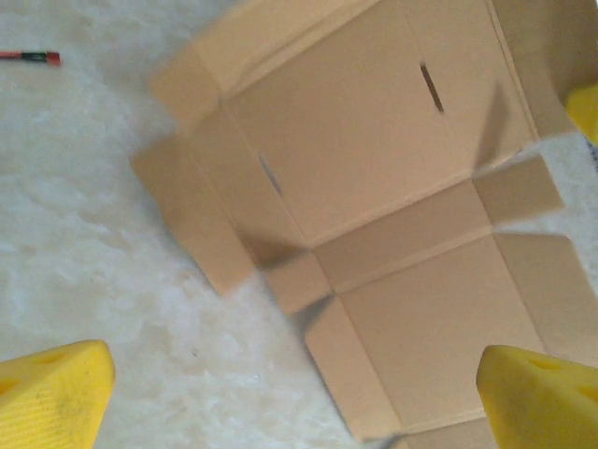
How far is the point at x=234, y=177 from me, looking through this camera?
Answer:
0.326 metres
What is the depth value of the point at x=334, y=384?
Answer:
0.341 metres
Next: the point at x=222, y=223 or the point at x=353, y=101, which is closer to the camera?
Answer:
The point at x=353, y=101
